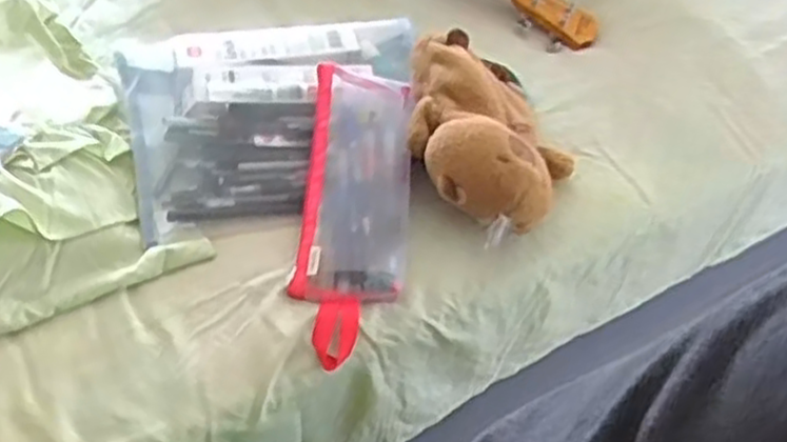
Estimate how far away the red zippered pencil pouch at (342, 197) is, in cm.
72.9
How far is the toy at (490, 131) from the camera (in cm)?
77.7
